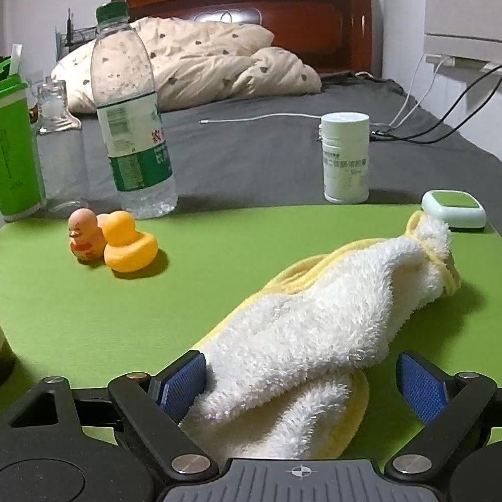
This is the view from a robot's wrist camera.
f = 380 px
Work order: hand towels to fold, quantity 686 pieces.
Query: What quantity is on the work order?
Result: 686 pieces
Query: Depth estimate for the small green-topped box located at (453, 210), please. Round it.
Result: 0.30 meters.
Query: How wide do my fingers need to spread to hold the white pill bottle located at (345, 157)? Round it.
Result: 0.04 meters.
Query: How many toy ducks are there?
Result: There is one toy duck.
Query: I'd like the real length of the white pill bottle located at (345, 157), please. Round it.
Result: 0.09 meters.
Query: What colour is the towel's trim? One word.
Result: Yellow
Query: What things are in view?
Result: Towel, bottles, toy duck, small figurine, green cup, bed, gripper
